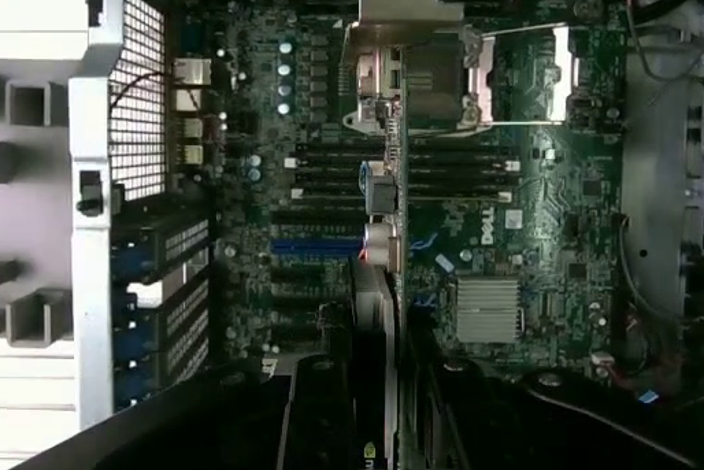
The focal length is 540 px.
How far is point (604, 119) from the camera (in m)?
0.37
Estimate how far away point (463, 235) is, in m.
0.38
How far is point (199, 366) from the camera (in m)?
0.35
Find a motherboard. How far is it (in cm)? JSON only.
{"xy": [510, 103], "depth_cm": 37.1}
